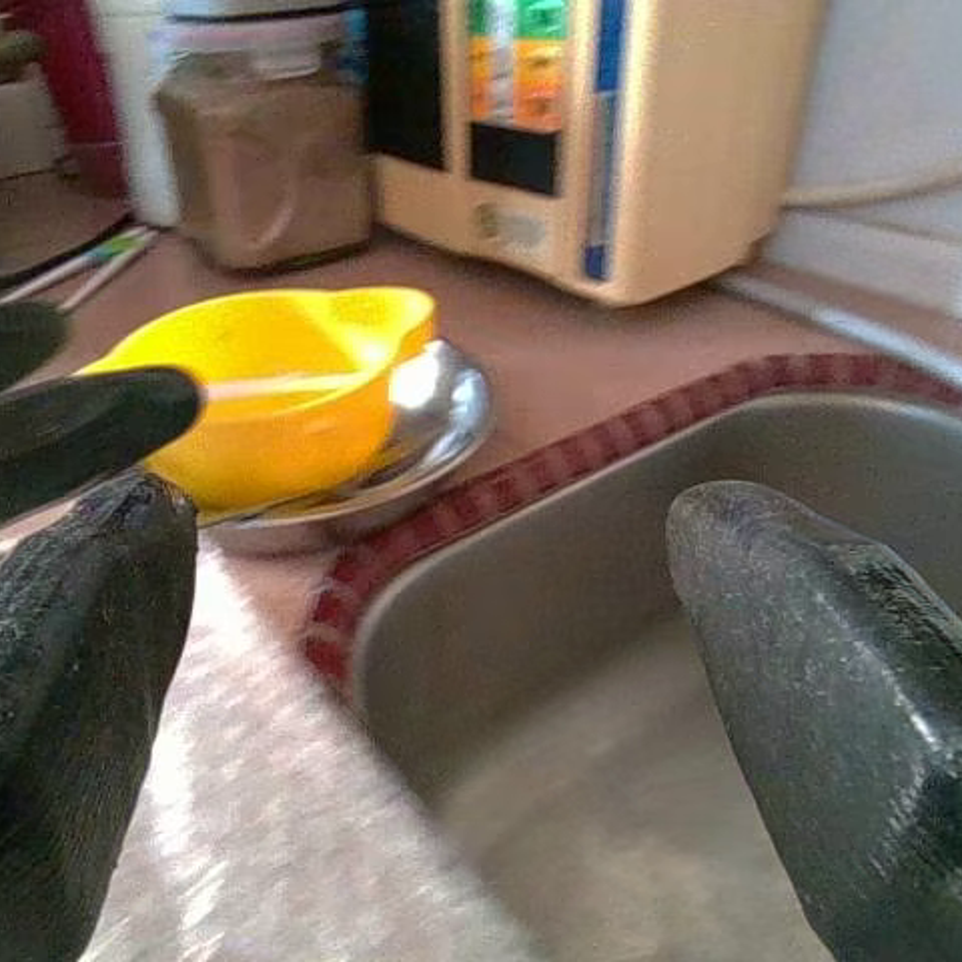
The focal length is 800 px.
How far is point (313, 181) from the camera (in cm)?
49.0
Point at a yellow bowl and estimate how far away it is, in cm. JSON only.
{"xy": [277, 445], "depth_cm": 26.0}
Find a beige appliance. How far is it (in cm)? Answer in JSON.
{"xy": [594, 145], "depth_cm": 36.8}
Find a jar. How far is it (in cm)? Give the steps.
Location: (261, 111)
Opposite edges: (171, 150), (361, 135)
Span in the image = √((361 - 171)² + (150 - 135)²) = 191 px
Real span ≈ 12.0 cm
Distance from the camera = focal length × real span / span in the image = 800 × 12.0 / 191 = 50.3 cm
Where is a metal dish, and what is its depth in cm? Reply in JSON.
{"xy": [437, 391], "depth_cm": 31.5}
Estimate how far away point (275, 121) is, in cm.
46.3
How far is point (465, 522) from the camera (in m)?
0.31
